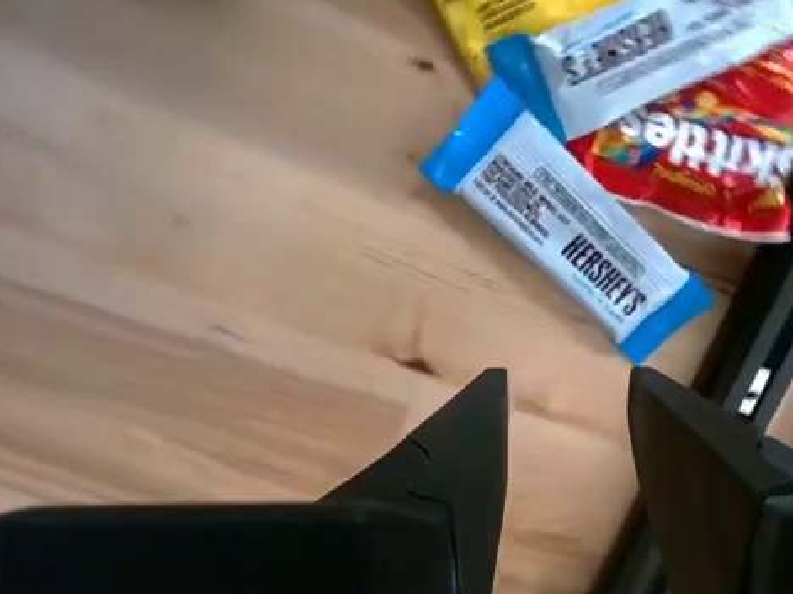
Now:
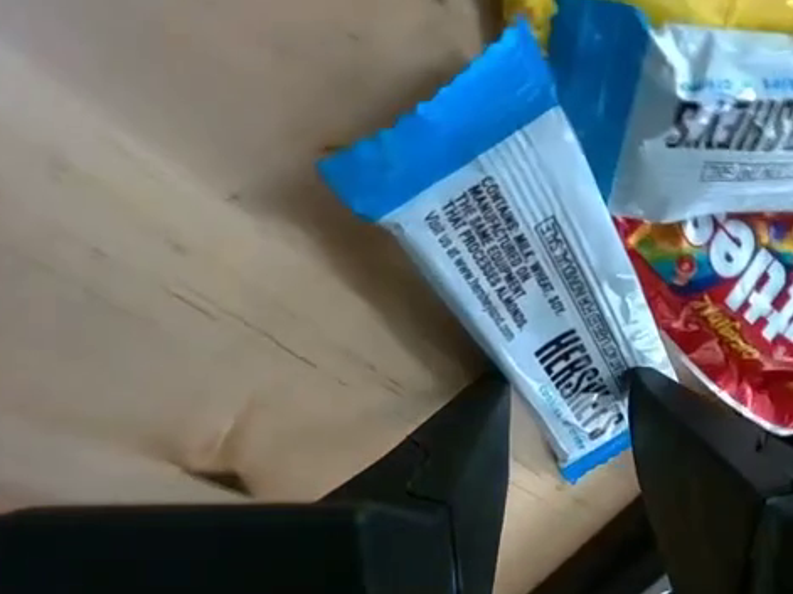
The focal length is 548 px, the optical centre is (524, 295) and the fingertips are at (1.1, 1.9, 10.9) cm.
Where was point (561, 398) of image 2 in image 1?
[590, 281]
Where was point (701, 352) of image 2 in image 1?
[676, 203]
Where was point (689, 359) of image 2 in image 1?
[670, 210]
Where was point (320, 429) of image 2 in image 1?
[459, 322]
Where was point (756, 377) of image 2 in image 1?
[728, 207]
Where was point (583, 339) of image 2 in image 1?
[590, 240]
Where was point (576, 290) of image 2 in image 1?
[572, 208]
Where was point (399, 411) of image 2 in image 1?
[497, 301]
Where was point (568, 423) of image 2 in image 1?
[602, 300]
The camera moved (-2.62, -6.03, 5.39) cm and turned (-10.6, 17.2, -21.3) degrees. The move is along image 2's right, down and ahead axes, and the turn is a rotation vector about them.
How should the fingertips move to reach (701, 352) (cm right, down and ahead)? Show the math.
In image 1: (676, 203)
Lens distortion: small
Corrected for the turn = (676, 203) rotated by (10.6, -17.2, 21.3) degrees = (555, 135)
Disparity in y = 135 − 352 = -217 px
Pixels from centre = 135 − 295 = -160 px
Depth = (focal length × move down − pixels from centre × move ahead) / disparity = (548 × (-6.03) − (-160) × 5.39) / (-217) = (-3304.44 − (-862.4)) / (-217) = -2442.04 / (-217) = 11.3 cm
Right of the camera = (x − centre x) × depth / focal length = (701 − 524) × 11.3 / 548 = 3.6 cm
Down from the camera = (y − centre y) × depth / focal length = (352 − 295) × 11.3 / 548 = 1.2 cm
Offset = (right, down, depth) − fingertips = (3.6, 1.2, 11.3) − (1.1, 1.9, 10.9) = (2.5, -0.7, 0.4) cm
Would the fingertips close on that exact spot? maybe
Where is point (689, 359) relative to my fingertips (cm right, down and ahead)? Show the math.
In image 1: (670, 210)
Lens distortion: small
Corrected for the turn = (670, 210) rotated by (10.6, -17.2, 21.3) degrees = (547, 139)
Disparity in y = 139 − 359 = -220 px
Pixels from centre = 139 − 295 = -156 px
Depth = (focal length × move down − pixels from centre × move ahead) / disparity = (548 × (-6.03) − (-156) × 5.39) / (-220) = (-3304.44 − (-840.84)) / (-220) = -2463.6 / (-220) = 11.2 cm
Right of the camera = (x − centre x) × depth / focal length = (689 − 524) × 11.2 / 548 = 3.4 cm
Down from the camera = (y − centre y) × depth / focal length = (359 − 295) × 11.2 / 548 = 1.3 cm
Offset = (right, down, depth) − fingertips = (3.4, 1.3, 11.2) − (1.1, 1.9, 10.9) = (2.3, -0.6, 0.3) cm
Would the fingertips close on that exact spot? maybe
